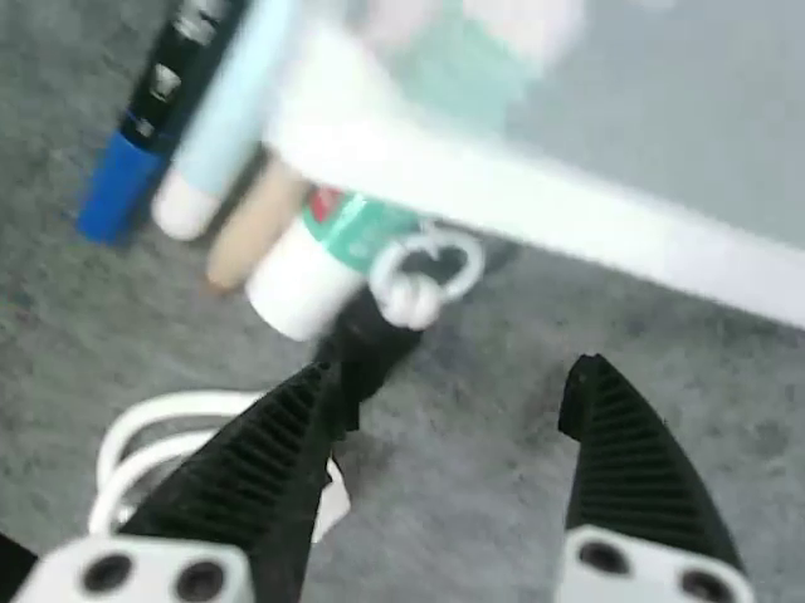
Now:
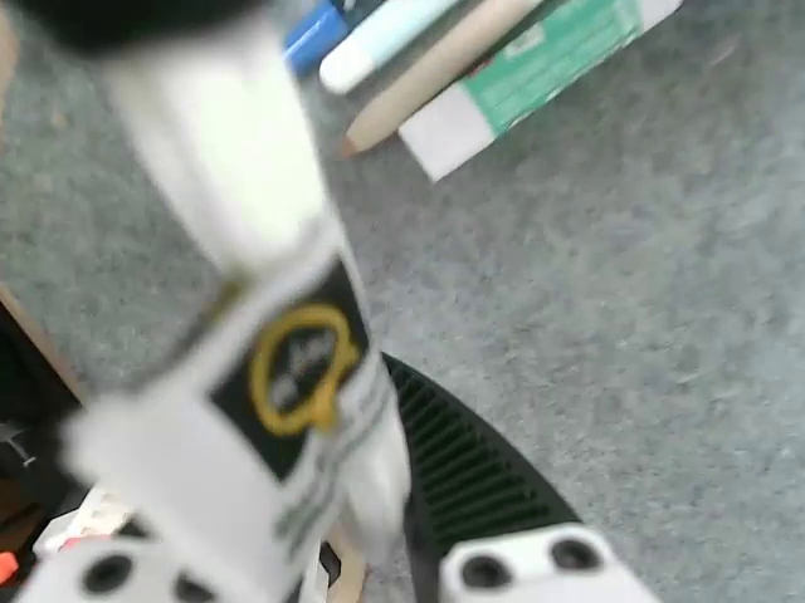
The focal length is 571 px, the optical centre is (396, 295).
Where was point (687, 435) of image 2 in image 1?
[786, 524]
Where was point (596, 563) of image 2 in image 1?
on the gripper
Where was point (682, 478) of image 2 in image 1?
[788, 566]
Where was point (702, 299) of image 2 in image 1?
[777, 370]
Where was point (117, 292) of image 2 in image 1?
[51, 485]
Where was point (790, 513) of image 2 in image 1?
out of view
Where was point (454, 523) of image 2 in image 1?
on the gripper
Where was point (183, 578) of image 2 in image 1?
on the gripper
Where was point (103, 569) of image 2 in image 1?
on the gripper
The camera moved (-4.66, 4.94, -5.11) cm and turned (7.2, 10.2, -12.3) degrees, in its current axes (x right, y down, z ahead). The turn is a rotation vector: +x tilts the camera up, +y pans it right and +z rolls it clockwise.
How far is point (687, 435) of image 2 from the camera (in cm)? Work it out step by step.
In image 1: (786, 524)
Lens distortion: small
Without the rotation = (786, 524) rotated by (-7.2, -10.2, 12.3) degrees = (611, 653)
Disparity in y = 653 - 435 = 218 px
Pixels from centre = 653 - 295 = 358 px
Depth = (focal length × move down - pixels from centre × move ahead) / disparity = (571 × 4.94 - 358 × (-5.11)) / 218 = (2820.74 - (-1829.38)) / 218 = 4650.12 / 218 = 21.3 cm
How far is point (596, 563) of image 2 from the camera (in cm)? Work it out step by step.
In image 1: it moves with the camera, so can't triangulate
Estimated depth ≈ 7.5 cm
